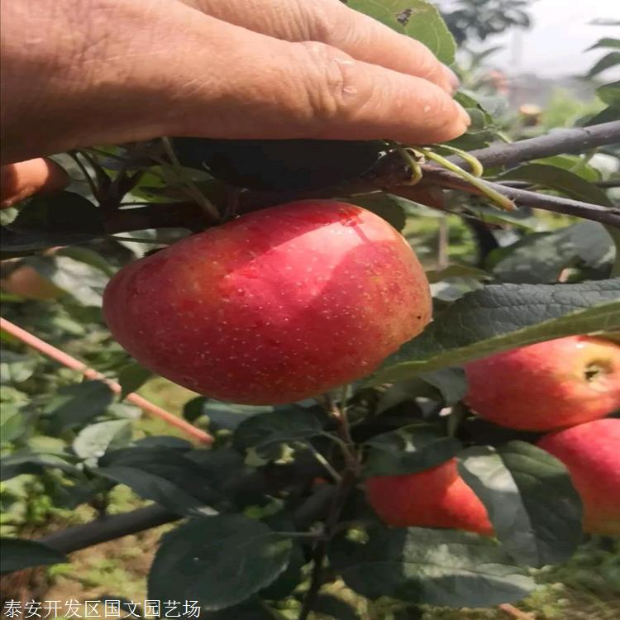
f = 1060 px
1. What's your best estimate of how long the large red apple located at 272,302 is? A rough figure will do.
85 mm
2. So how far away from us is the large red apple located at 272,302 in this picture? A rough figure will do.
277 mm
